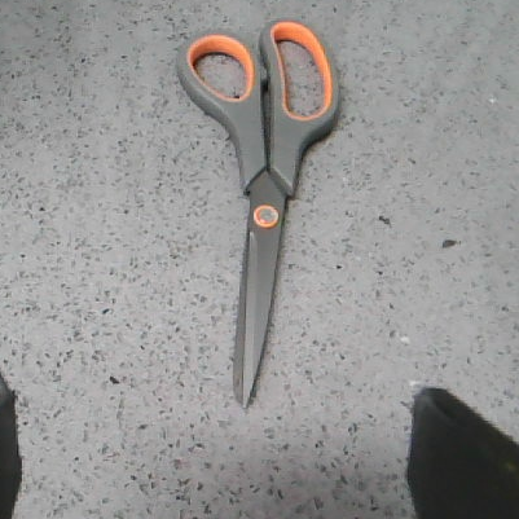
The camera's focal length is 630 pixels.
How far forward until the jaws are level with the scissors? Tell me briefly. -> Roughly 18.9 cm ahead of the tips.
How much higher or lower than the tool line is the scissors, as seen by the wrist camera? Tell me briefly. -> A correction of 1.5 cm up.
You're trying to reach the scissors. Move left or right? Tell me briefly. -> Right for the scissors.
